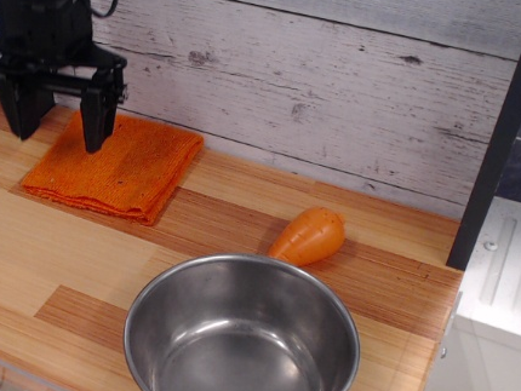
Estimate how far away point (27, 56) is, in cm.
47.5
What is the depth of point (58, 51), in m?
0.46
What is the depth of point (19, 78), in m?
0.50
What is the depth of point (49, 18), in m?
0.45
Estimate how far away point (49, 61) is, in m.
0.47
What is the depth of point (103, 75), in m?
0.47
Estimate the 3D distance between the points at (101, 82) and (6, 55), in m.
0.08
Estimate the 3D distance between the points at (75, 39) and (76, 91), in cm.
3.3
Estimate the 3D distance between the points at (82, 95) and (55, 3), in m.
0.06
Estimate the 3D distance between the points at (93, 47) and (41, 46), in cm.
3.5
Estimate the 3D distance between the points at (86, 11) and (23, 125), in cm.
9.1
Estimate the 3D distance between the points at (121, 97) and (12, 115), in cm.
8.4
